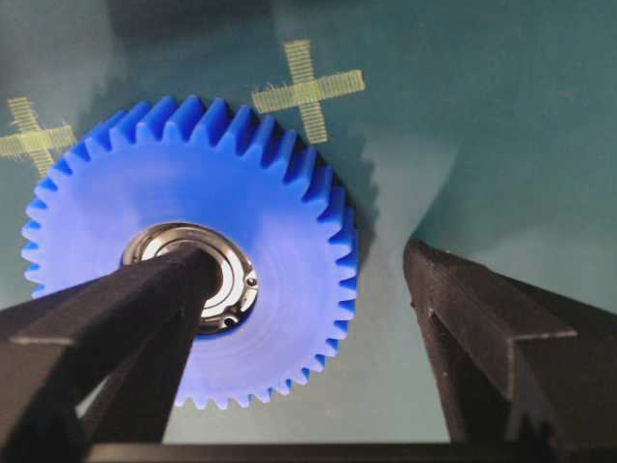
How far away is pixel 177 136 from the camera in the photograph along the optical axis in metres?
0.139

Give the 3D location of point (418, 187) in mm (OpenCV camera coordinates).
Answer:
(28, -11, 161)

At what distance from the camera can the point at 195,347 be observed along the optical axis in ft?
0.550

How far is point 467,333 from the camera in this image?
4.43 inches

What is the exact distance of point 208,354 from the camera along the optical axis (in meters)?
0.168

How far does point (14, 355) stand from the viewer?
8.4cm

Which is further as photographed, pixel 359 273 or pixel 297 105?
pixel 359 273

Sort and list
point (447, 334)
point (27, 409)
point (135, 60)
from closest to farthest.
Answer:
point (27, 409)
point (447, 334)
point (135, 60)

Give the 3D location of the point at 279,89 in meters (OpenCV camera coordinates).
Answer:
(-0.007, -0.034, 0.152)

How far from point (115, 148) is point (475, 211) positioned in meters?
0.090

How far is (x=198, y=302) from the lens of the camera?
0.507 ft

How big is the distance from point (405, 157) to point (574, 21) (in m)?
0.048

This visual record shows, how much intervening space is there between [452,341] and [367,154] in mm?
52

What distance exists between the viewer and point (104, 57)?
151 mm

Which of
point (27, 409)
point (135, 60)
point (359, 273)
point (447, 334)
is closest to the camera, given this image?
point (27, 409)

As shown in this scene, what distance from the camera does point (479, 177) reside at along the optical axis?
0.519 ft

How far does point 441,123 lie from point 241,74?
0.050 m

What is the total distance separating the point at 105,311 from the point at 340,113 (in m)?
0.078

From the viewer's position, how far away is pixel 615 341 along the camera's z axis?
9.0 centimetres

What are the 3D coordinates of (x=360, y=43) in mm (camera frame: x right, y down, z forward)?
(12, -43, 145)

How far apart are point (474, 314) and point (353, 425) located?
0.106 m

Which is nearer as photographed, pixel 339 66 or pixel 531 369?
pixel 531 369
